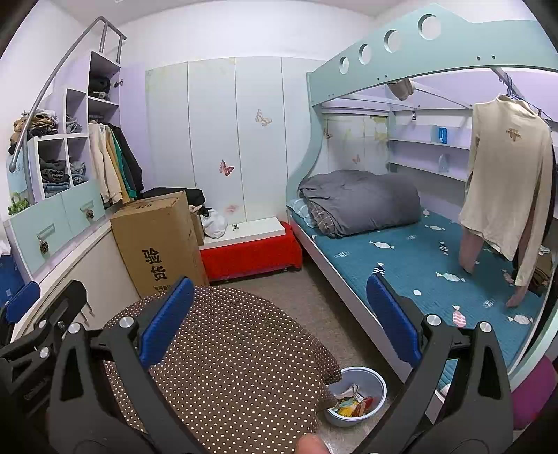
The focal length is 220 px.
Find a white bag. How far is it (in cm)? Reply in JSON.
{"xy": [213, 224], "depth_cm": 163.5}
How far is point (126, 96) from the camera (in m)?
1.231
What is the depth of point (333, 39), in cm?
155.0
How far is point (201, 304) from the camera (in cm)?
51.9
